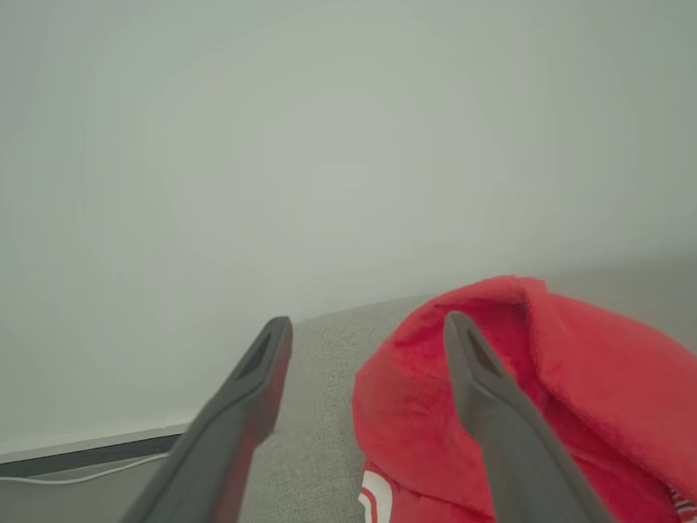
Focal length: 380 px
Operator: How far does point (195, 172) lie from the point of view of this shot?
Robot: 49.5 cm.
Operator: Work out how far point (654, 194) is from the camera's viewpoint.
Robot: 62.4 cm.
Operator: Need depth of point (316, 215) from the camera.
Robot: 54.9 cm.
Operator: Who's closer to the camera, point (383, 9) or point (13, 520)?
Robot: Point (383, 9).
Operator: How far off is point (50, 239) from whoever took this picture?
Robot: 50.4 cm.
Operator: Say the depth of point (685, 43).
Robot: 50.4 cm.
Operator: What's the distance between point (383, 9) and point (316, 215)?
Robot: 25.7 cm.
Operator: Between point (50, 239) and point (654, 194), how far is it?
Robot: 92.2 cm.
